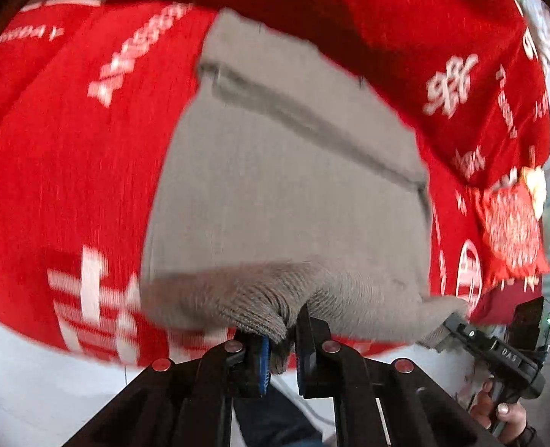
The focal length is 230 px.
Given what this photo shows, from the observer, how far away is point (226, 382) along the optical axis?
5.9 cm

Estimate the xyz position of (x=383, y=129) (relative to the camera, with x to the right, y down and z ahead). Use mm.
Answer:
(182, -163, 346)

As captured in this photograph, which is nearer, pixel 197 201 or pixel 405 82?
pixel 197 201

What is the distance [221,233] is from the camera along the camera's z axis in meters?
0.195

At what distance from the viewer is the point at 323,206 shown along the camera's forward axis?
0.837 feet

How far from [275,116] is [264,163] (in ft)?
0.197

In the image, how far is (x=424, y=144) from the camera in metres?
0.494

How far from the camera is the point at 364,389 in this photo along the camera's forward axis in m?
0.052

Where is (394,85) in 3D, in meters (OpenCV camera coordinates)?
(0.246, -0.296, 0.383)

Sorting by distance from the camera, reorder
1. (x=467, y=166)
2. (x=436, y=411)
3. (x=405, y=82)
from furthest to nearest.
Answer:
(x=467, y=166), (x=405, y=82), (x=436, y=411)

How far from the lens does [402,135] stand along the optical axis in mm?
383

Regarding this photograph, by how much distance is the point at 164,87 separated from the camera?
180 millimetres

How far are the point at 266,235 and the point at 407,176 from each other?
0.276 metres

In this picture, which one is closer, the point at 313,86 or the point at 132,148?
the point at 132,148

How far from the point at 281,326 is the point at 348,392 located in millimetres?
49

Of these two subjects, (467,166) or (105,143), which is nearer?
(105,143)

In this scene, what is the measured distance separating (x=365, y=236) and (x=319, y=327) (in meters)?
0.206

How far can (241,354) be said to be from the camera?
0.243 ft

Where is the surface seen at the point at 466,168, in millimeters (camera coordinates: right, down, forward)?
(635, -201, 574)

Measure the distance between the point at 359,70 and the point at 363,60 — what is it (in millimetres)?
29

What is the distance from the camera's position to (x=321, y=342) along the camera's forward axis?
0.082 meters

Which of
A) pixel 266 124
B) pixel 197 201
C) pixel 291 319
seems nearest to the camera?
pixel 291 319

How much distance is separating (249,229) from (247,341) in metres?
0.131
